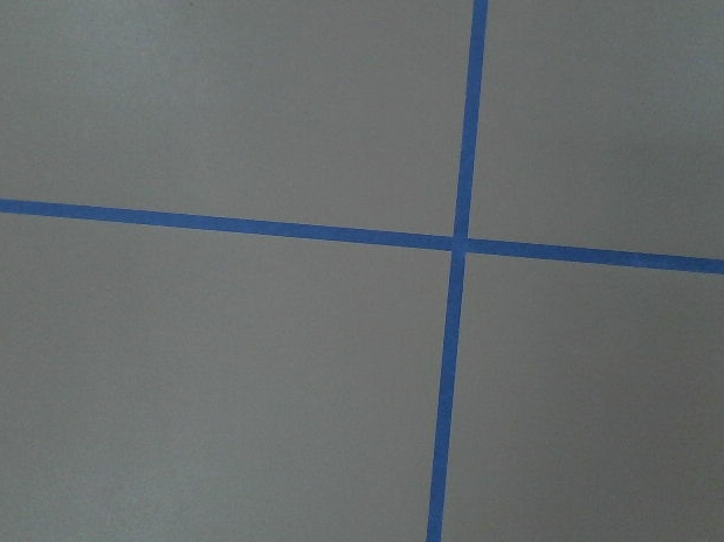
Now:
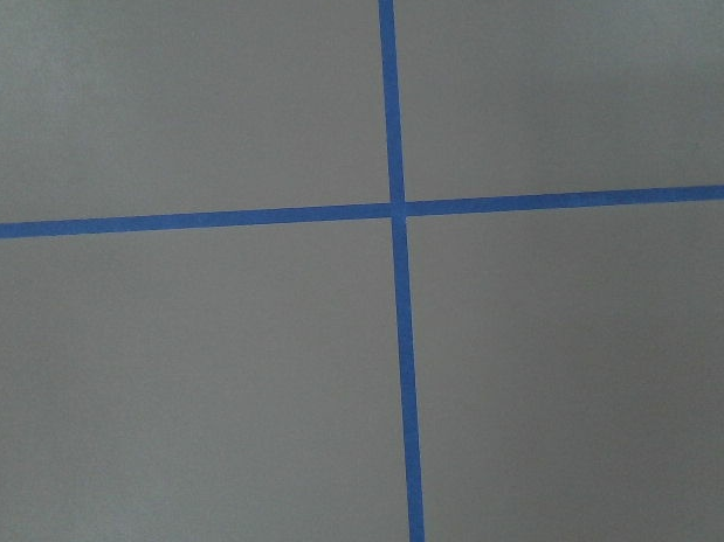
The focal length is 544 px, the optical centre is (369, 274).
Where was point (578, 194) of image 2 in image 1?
[640, 254]
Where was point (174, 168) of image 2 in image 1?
[257, 177]
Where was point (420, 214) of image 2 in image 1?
[480, 251]
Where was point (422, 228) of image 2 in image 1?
[480, 265]
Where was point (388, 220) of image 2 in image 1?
[449, 253]
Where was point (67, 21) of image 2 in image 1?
[179, 28]
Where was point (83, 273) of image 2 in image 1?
[162, 262]
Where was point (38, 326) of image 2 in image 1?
[116, 304]
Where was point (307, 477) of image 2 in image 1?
[336, 482]
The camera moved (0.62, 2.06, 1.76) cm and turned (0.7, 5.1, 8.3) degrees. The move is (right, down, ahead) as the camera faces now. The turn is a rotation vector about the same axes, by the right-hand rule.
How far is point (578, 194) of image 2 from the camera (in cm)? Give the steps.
Match in image 1: (640, 254)
Lens distortion: small
Corrected for the turn = (640, 254) rotated by (-0.7, -5.1, -8.3) degrees = (577, 227)
Parallax in y = 227 - 194 = 33 px
Pixels from centre = 227 - 274 = -47 px
Depth = (focal length * move down - pixels from centre * move ahead) / parallax = (544 * 2.06 - (-47) * 1.76) / 33 = (1120.64 - (-82.72)) / 33 = 1203.36 / 33 = 36.5 cm
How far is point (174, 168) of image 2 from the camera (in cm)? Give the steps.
Match in image 1: (257, 177)
Lens distortion: small
Corrected for the turn = (257, 177) rotated by (-0.7, -5.1, -8.3) degrees = (193, 203)
Parallax in y = 203 - 168 = 35 px
Pixels from centre = 203 - 274 = -71 px
Depth = (focal length * move down - pixels from centre * move ahead) / parallax = (544 * 2.06 - (-71) * 1.76) / 35 = (1120.64 - (-124.96)) / 35 = 1245.6 / 35 = 35.6 cm
